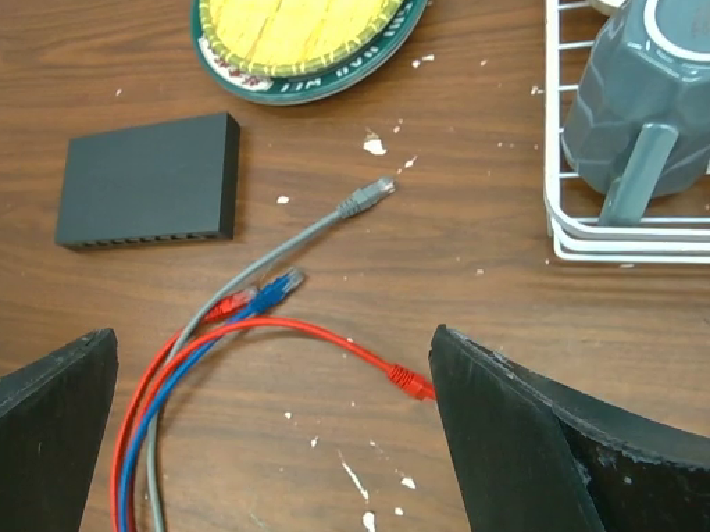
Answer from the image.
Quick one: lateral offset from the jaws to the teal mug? Maybe 0.167 m to the right.
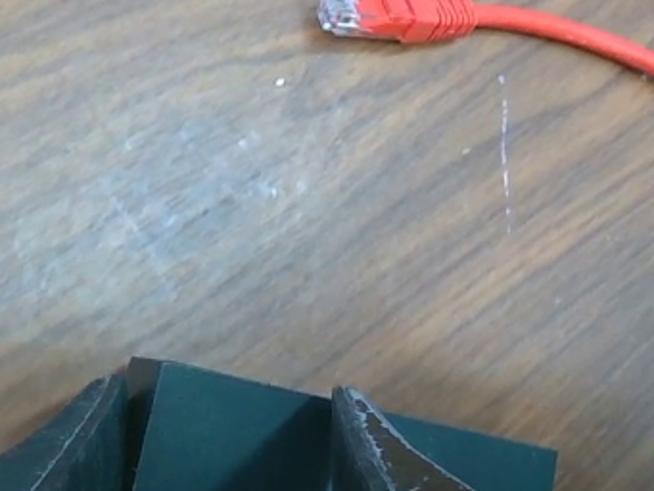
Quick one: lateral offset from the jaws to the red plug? Maybe 0.042 m to the right.
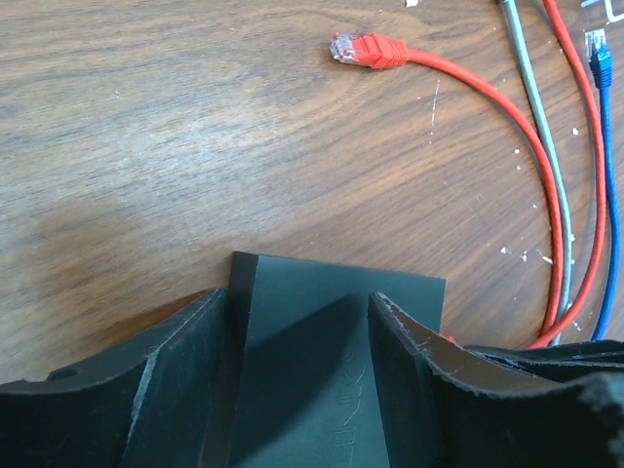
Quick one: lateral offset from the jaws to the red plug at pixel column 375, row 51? Maybe 0.036 m to the right.
